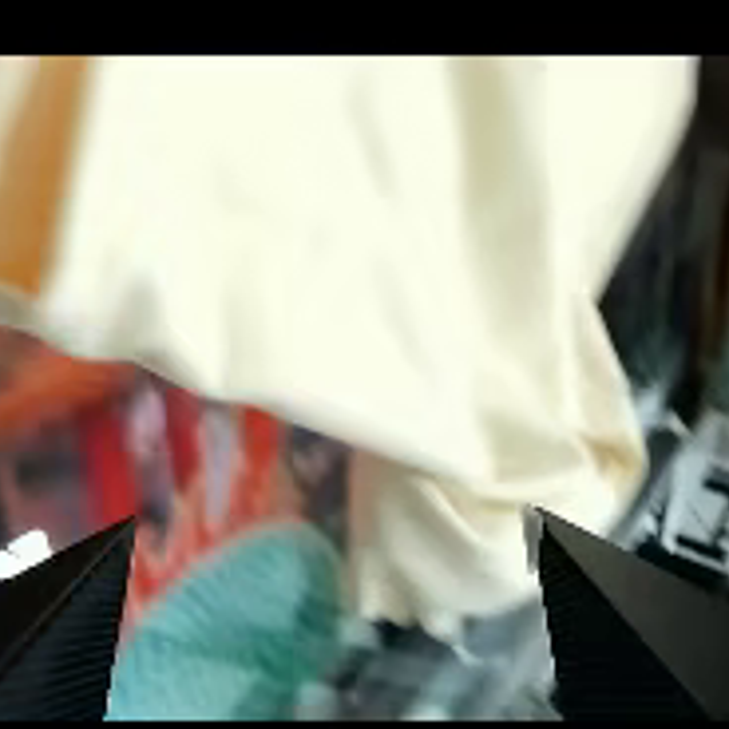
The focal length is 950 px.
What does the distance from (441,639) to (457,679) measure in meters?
0.049

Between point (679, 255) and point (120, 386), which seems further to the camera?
point (679, 255)

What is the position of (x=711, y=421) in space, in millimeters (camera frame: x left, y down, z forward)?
(-313, 52, 871)

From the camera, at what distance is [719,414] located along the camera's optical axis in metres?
0.838

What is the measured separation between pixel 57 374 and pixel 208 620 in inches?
4.94

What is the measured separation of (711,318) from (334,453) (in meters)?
0.525

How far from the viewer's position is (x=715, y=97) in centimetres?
67.5

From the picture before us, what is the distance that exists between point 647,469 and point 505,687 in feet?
0.922

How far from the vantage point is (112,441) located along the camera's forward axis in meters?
0.258

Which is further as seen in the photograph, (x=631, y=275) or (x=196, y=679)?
(x=631, y=275)

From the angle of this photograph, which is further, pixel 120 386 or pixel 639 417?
pixel 639 417

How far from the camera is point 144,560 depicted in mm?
284

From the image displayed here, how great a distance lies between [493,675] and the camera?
0.584m

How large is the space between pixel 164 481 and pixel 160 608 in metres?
0.045

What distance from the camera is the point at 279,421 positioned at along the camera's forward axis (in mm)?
327

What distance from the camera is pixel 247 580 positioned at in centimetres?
33.9

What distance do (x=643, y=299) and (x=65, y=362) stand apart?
1.717 ft

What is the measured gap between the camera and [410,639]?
1.562 feet

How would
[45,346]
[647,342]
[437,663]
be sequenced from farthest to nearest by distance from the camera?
1. [647,342]
2. [437,663]
3. [45,346]

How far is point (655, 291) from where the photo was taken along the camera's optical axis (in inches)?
27.61

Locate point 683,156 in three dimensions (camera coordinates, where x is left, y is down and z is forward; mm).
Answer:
(-215, -140, 657)

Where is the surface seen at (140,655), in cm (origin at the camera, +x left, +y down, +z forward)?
(7.0, 9.2, 29.4)

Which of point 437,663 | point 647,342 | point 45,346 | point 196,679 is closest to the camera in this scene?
point 45,346
